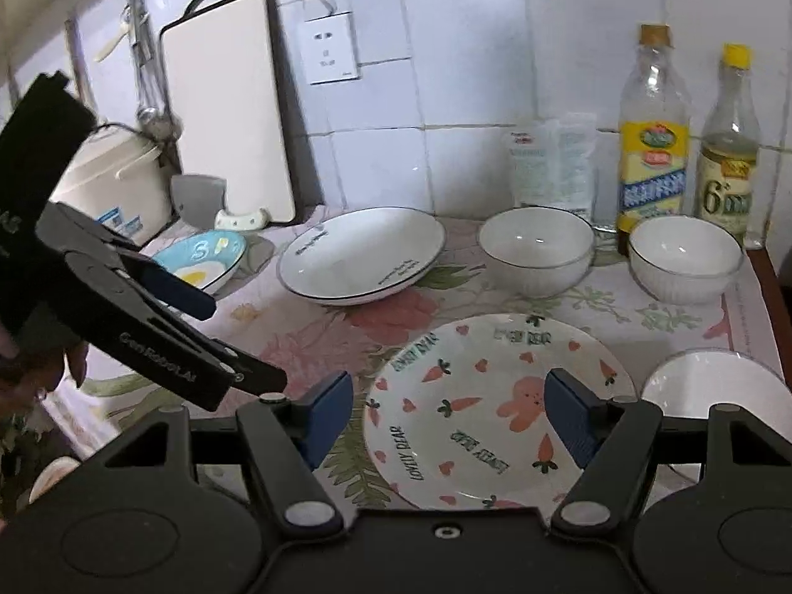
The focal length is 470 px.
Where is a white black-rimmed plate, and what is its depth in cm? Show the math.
Position in the image: (361, 254)
Opposite edges: (277, 277), (446, 235)
Size in the image = sqrt((446 - 277)^2 + (277 - 235)^2) = 174 px
Physical size ≈ 20.3 cm
Depth = focal length * physical size / size in the image = 470 * 20.3 / 174 = 54.8 cm
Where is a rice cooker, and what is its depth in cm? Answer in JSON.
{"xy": [117, 185], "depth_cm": 63.6}
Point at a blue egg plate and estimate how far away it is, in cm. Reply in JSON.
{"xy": [205, 260], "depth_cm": 63.0}
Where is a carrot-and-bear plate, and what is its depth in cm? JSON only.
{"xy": [492, 410], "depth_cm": 35.3}
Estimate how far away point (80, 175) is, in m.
0.57
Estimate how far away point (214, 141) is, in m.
0.68
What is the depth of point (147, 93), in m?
0.69
